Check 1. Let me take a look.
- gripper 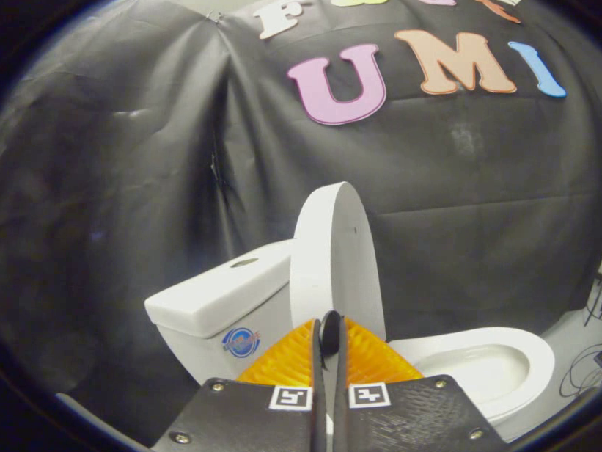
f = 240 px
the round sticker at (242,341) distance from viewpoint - 0.226 meters
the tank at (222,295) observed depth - 0.222 meters
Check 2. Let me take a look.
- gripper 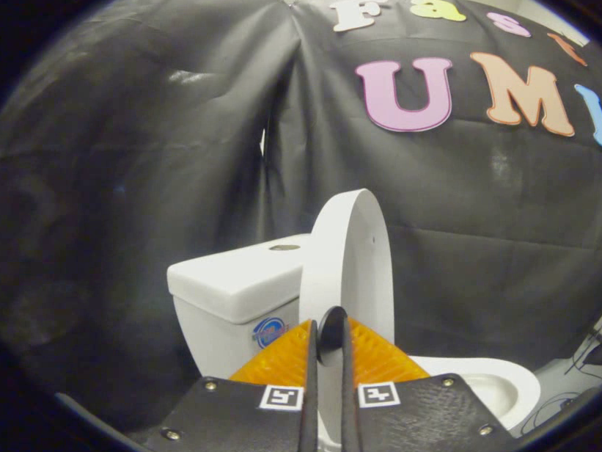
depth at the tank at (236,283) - 0.191 meters
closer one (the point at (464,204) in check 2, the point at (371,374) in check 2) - the point at (371,374) in check 2
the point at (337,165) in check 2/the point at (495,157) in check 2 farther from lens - the point at (337,165) in check 2
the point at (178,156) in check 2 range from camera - 0.474 meters
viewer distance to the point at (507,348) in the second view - 0.477 meters
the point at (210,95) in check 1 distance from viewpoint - 0.644 meters
